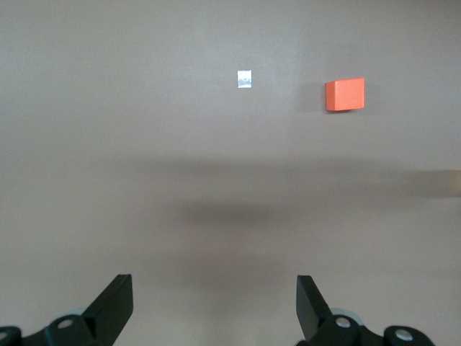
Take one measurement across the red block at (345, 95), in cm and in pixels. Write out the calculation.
Actual span ≈ 4.9 cm
Edges: (345, 79), (345, 109)
Span in pixels = 109 − 79 = 30 px
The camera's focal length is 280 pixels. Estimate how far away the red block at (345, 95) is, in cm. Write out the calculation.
Distance from the camera = focal length × actual span / span in pixels = 280 × 4.9 / 30 = 45.7 cm
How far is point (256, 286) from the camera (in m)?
0.605
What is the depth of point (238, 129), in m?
0.522
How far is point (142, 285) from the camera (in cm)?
60.4
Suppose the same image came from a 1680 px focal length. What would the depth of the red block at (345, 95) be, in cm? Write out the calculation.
Distance from the camera = focal length × actual span / span in pixels = 1680 × 4.9 / 30 = 274.4 cm
